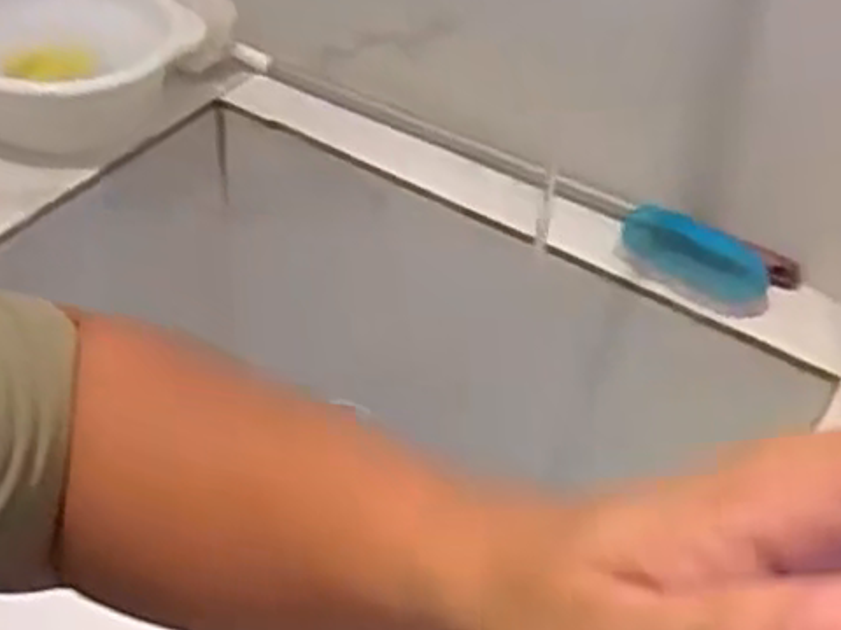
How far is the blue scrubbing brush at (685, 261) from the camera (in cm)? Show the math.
Edges: (621, 224), (768, 293)
Physical size across the line of sight ≈ 12.7 cm
Size in the image = sqrt((768 - 621)^2 + (293 - 224)^2) = 162 px
Focal length ≈ 1190 px
Depth = focal length * physical size / size in the image = 1190 * 12.7 / 162 = 93.3 cm
